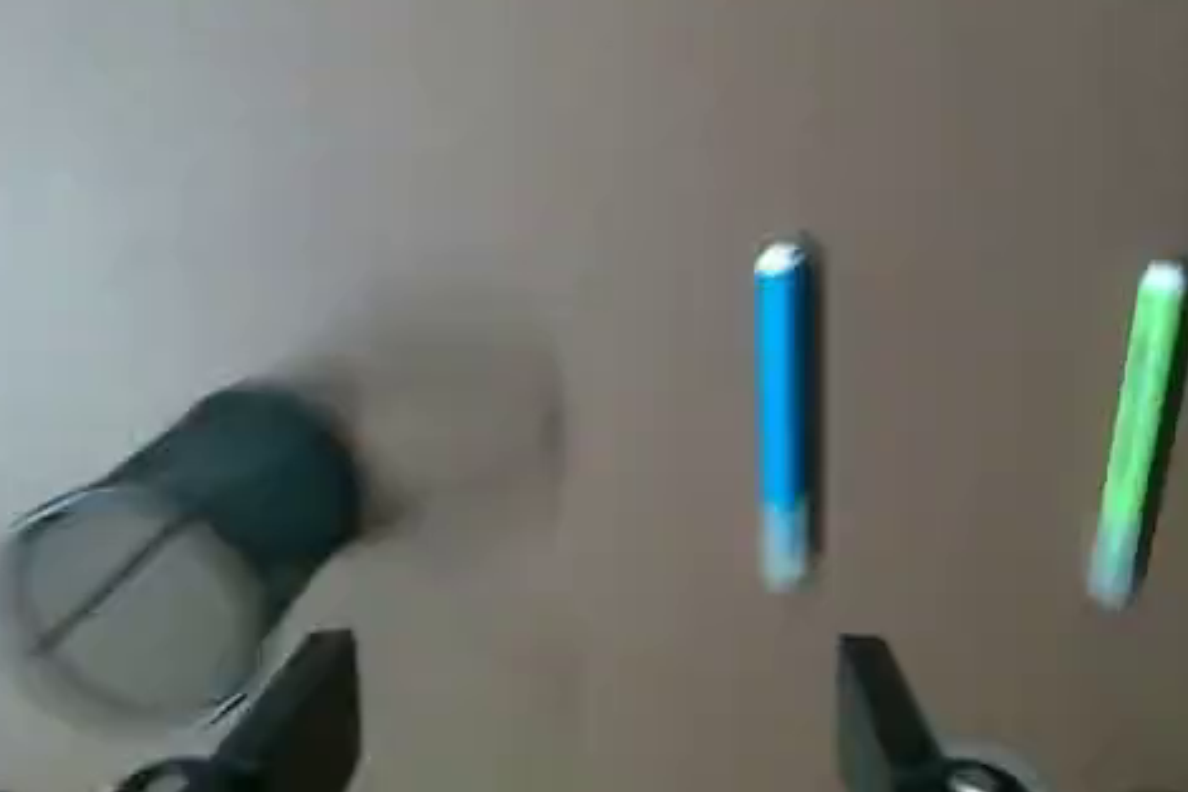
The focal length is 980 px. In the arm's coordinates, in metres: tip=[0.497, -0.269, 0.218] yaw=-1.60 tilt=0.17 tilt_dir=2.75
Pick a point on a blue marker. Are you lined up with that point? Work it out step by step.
Blue marker: at (783, 412)
Going straight down, the gripper lands at: (672, 300)
Gap right in the image ≈ 0.042 m
Gap up in the image ≈ -0.043 m
Image right, in the arm's axes = (cos(yaw), sin(yaw)) = (cos(-1.60), sin(-1.60)) = (-0.029, -1.000)
Image up, in the arm's axes = (-sin(yaw), cos(yaw)) = (1.000, -0.029)
Move = gap right × image right + gap up × image up = 0.042 × (-0.029, -1.000) + (-0.043) × (1.000, -0.029) = (-0.044, -0.041) m
New position = tip + move = (0.497, -0.269) + (-0.044, -0.041) = (0.453, -0.310) m
Length of the move = √((-0.044)² + (-0.041)²) = 0.060 m
Lined up (within 0.02 m)? 0.060 ≥ 0.02, so no
